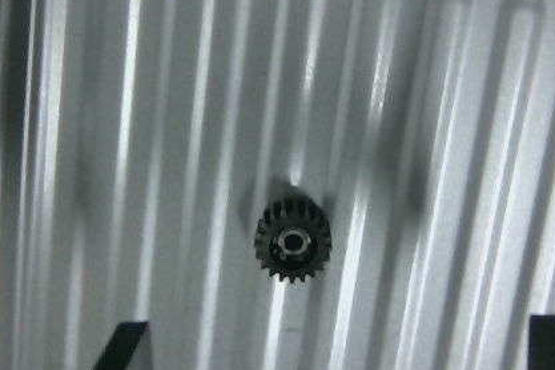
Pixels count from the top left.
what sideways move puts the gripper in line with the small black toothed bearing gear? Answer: 1.1 cm to the left.
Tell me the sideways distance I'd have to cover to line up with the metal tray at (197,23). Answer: 3.7 cm to the left.
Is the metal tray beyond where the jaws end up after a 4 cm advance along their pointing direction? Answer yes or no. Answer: No.
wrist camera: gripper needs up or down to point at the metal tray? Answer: Up.
